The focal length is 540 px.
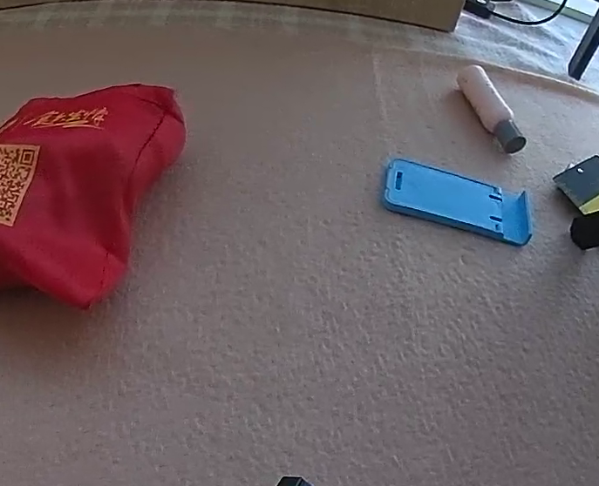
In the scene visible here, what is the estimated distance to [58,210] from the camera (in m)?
0.189

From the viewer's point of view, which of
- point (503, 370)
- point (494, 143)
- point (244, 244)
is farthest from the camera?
point (494, 143)

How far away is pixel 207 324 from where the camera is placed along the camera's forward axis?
8.22 inches

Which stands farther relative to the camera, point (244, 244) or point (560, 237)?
point (560, 237)

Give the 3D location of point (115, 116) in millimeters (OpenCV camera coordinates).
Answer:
(-79, -54, 213)

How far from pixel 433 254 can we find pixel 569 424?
0.330ft

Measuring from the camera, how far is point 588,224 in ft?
0.841

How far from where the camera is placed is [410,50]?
0.369 metres

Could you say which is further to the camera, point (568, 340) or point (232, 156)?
point (232, 156)

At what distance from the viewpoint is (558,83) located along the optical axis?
1.252ft

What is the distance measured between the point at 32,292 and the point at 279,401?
0.116 metres

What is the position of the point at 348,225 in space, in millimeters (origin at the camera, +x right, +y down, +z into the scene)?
(23, -8, 252)

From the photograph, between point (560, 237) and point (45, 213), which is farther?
point (560, 237)

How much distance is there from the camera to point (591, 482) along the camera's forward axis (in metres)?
0.178

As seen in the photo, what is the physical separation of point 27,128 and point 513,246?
237mm

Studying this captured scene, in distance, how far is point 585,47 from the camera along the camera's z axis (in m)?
0.401

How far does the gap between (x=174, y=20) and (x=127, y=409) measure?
287 millimetres

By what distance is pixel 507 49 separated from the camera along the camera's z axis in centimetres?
41.5

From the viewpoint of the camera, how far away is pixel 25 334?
0.197 m

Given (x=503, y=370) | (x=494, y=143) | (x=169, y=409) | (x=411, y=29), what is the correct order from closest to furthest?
(x=169, y=409), (x=503, y=370), (x=494, y=143), (x=411, y=29)

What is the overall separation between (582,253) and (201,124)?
22.0 cm

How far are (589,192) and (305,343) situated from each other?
19.7 centimetres

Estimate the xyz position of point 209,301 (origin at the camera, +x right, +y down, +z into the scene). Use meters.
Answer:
(-0.037, 0.022, 0.216)
